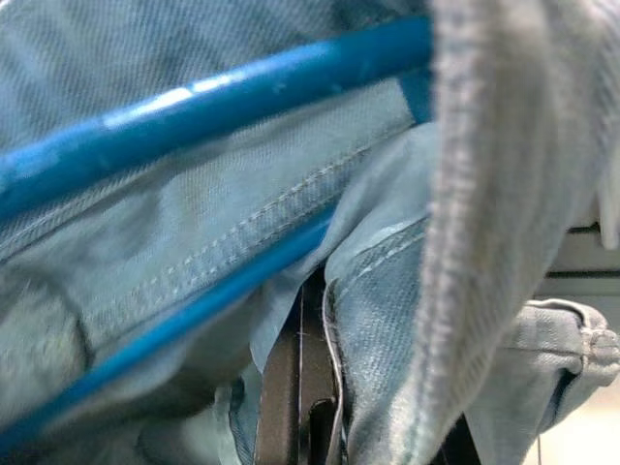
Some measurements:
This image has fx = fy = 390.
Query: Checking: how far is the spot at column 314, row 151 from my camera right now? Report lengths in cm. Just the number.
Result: 8.0
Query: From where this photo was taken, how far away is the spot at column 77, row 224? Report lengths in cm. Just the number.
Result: 8.9
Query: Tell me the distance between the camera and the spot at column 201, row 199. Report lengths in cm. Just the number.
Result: 8.7
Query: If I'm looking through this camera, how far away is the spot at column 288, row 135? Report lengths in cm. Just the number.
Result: 8.1
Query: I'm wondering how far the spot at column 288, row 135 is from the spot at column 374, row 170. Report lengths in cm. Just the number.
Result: 2.1
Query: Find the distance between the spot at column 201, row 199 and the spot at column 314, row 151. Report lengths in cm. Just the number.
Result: 2.8
